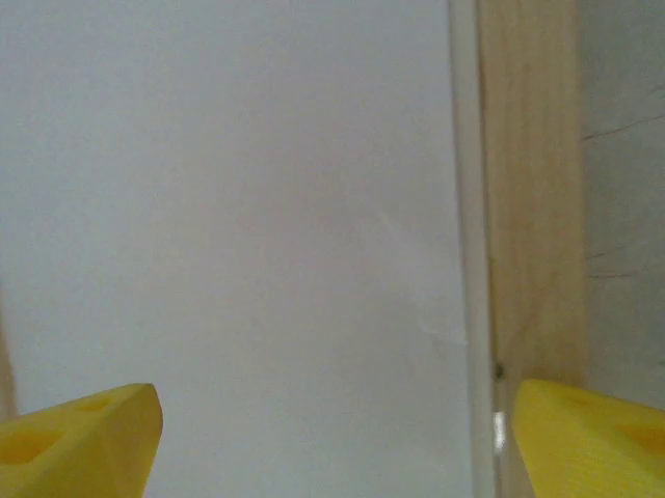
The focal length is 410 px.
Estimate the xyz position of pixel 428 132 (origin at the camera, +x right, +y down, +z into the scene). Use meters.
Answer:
(0.031, -0.036, 0.125)

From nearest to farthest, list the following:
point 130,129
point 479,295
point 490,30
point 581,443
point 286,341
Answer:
point 581,443 → point 490,30 → point 479,295 → point 286,341 → point 130,129

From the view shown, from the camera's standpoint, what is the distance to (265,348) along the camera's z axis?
0.171 metres

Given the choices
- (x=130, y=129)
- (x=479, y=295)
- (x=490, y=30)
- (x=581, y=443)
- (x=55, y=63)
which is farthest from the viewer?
(x=55, y=63)

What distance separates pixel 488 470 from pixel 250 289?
4.24 inches

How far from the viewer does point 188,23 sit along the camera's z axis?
0.172m

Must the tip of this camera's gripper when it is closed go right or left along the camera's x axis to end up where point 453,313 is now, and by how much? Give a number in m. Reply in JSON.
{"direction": "right", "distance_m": 0.038}

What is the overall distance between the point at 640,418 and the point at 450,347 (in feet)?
0.198

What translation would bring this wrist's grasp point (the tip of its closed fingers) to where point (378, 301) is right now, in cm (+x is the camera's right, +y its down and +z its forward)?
(1.6, -1.7, 4.8)

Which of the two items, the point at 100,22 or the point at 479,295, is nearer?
the point at 479,295

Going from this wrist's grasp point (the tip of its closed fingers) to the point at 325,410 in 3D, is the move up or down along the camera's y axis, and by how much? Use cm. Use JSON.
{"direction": "down", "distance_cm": 2.7}

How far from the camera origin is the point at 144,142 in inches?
7.73

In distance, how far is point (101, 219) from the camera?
0.224 m

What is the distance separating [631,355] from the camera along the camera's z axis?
0.342 feet

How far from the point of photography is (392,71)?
129mm

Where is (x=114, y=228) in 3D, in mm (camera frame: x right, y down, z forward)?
(-114, -12, 218)

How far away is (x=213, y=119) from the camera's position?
0.171 metres

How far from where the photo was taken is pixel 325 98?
0.142 meters

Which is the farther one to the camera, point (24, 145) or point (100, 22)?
point (24, 145)

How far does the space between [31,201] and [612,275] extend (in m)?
0.310

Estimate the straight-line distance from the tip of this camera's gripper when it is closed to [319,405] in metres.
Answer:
0.072

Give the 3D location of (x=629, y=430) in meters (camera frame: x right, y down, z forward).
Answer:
(0.051, 0.031, 0.069)

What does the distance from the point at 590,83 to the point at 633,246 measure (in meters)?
0.042

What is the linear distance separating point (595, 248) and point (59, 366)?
30.5 centimetres

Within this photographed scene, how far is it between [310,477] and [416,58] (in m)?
0.162

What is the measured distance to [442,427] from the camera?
13.4cm
